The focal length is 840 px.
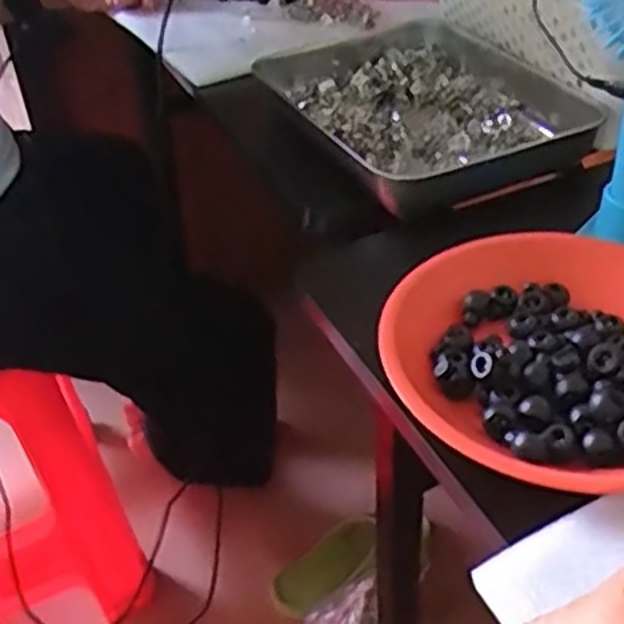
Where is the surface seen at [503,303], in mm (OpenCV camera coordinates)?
(112, -5, 492)

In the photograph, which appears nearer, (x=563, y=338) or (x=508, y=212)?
(x=563, y=338)

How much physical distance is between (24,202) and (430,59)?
447 millimetres

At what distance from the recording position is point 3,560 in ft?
3.468

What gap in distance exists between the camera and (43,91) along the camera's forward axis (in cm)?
115.2

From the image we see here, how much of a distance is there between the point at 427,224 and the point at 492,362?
189 mm

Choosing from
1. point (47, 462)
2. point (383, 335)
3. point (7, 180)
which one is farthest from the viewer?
point (47, 462)

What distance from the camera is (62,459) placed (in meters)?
1.044

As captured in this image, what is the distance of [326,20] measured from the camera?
86.0cm

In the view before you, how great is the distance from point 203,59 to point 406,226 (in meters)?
0.387

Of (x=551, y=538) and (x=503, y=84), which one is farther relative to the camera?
(x=503, y=84)

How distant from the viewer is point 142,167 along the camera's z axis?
939 mm

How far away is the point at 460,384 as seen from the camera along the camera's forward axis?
1.440 feet

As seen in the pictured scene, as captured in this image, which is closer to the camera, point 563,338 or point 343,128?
point 563,338

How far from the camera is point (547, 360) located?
1.451 ft

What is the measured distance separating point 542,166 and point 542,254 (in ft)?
0.440

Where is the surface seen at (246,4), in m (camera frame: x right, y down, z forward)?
(-0.070, -0.328, 0.886)

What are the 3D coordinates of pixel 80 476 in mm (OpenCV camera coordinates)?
(-284, 202, 1064)

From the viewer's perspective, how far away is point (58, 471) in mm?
1052

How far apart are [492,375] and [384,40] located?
0.434 m

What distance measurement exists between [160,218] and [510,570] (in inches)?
27.09

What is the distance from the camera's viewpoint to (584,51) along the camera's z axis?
615 mm

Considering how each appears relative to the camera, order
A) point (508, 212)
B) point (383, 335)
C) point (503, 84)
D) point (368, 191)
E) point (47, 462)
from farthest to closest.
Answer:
point (47, 462)
point (503, 84)
point (508, 212)
point (368, 191)
point (383, 335)
